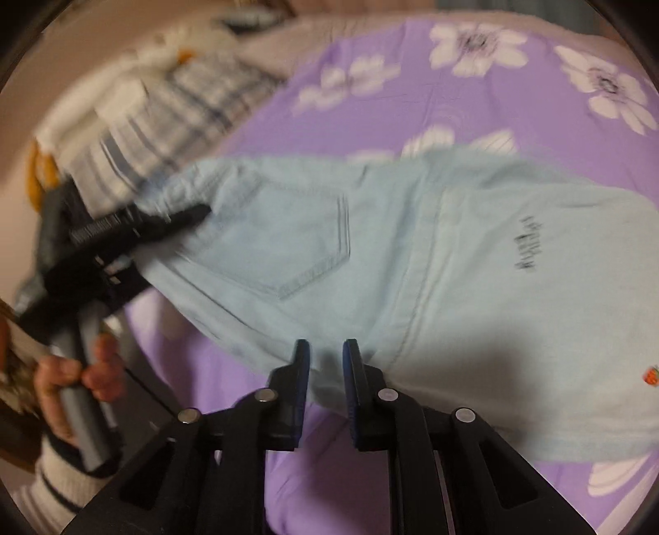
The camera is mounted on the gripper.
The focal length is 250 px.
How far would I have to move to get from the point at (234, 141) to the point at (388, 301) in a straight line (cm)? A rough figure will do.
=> 57
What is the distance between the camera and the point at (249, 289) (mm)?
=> 175
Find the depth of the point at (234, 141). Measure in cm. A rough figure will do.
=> 52
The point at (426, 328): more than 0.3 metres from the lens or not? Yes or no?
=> no
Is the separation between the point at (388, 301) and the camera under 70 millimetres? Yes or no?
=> no
